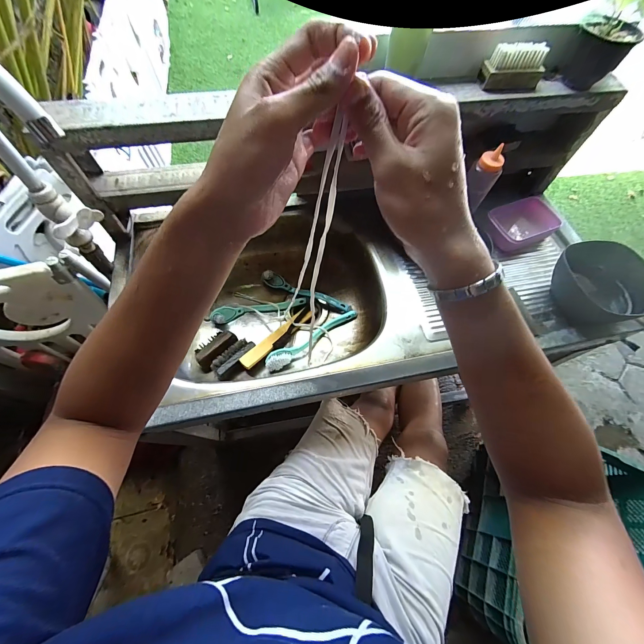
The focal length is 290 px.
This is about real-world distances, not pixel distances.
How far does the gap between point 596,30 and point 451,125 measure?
590 millimetres

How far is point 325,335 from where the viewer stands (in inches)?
27.34

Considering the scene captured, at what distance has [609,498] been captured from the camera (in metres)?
0.242

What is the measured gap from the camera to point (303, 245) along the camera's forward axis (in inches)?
29.60

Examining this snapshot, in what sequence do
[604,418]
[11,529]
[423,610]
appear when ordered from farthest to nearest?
[604,418] → [423,610] → [11,529]

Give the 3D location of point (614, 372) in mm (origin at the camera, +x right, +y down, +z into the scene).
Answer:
(1295, 225, 1317)

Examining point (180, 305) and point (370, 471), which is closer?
point (180, 305)

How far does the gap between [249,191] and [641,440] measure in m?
1.748

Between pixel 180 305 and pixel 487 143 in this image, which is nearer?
pixel 180 305

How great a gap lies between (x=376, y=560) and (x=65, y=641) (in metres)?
0.406

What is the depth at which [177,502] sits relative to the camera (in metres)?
1.014

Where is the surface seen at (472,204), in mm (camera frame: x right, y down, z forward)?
(320, -251, 628)

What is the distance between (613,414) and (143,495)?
188.3cm

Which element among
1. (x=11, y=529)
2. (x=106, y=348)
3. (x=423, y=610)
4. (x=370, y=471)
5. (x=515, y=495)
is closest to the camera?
(x=11, y=529)

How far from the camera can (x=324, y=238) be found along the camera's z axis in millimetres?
729

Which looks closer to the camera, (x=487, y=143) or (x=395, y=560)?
(x=395, y=560)

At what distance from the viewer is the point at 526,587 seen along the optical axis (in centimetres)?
23.0

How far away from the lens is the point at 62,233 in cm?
41.1

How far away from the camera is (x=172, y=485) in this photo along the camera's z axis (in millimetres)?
1032

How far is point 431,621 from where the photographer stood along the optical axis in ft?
1.346

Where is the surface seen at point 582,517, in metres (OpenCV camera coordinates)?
(0.204, 0.153, 0.232)

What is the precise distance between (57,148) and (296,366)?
0.547 meters

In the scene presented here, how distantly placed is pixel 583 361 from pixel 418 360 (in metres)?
1.281
